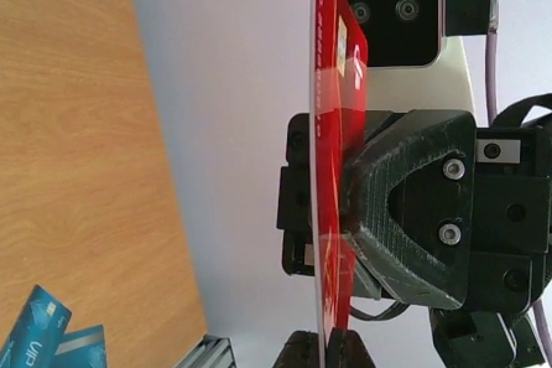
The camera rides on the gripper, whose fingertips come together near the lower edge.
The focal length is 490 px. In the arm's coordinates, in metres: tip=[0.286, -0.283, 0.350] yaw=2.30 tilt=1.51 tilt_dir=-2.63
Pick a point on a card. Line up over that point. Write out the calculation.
Card: pixel (22, 362)
Going straight down, the gripper lands: left of the picture
Error right in the picture ≈ 0.210 m
Error up in the picture ≈ 0.173 m
Picture right, in the arm's axes = (cos(yaw), sin(yaw)) = (cos(2.30), sin(2.30)) = (-0.666, 0.746)
Picture up, in the arm's axes = (-sin(yaw), cos(yaw)) = (-0.746, -0.666)
Move = error right × picture right + error up × picture up = 0.210 × (-0.666, 0.746) + 0.173 × (-0.746, -0.666) = (-0.269, 0.041) m
New position = tip + move = (0.286, -0.283) + (-0.269, 0.041) = (0.017, -0.242) m
Distance to move = √((-0.269)² + 0.041²) = 0.272 m
Lined up before the move (within 0.02 m)? 0.272 ≥ 0.02, so no
